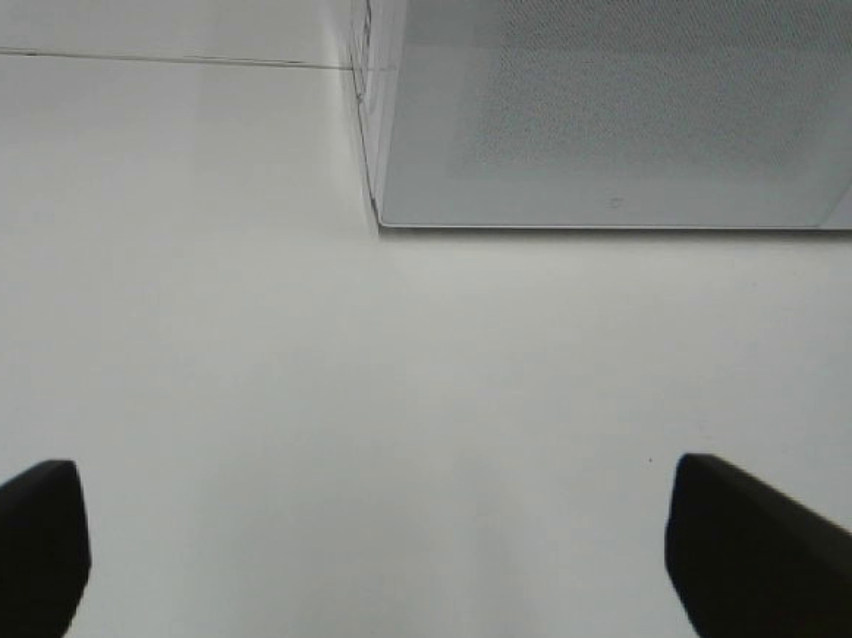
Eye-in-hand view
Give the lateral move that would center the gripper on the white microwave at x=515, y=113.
right by 8.7 centimeters
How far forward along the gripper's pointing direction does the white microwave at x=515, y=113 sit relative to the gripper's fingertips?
35.1 centimeters
